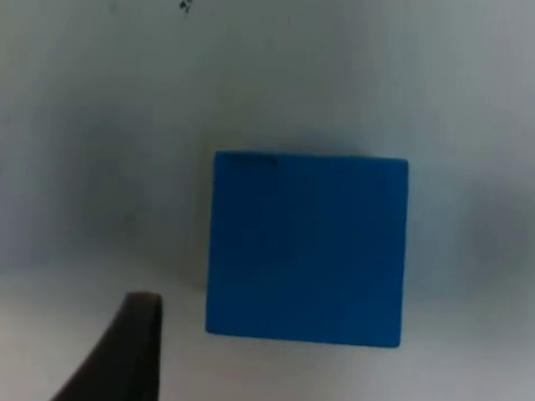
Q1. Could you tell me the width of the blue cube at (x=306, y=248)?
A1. 4.9 centimeters

